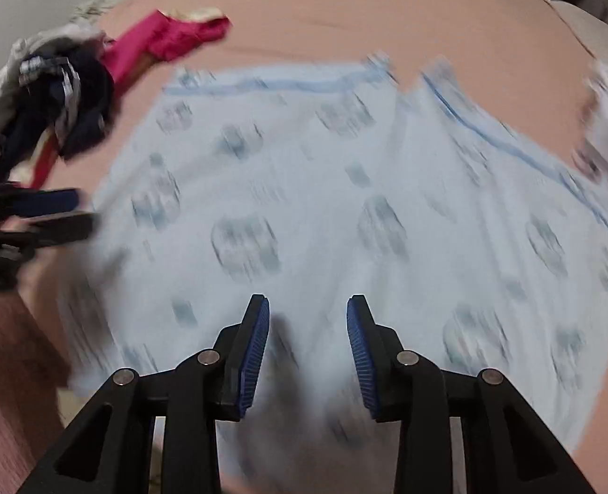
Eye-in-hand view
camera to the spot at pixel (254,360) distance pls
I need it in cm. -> 9.5 centimetres
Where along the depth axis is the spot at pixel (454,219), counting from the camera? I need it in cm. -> 15.6 centimetres
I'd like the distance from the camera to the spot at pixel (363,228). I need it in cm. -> 16.2 centimetres
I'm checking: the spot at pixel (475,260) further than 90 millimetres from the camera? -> yep
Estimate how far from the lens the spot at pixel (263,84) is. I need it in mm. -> 228 millimetres
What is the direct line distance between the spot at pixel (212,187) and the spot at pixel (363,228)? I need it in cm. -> 10.4 centimetres
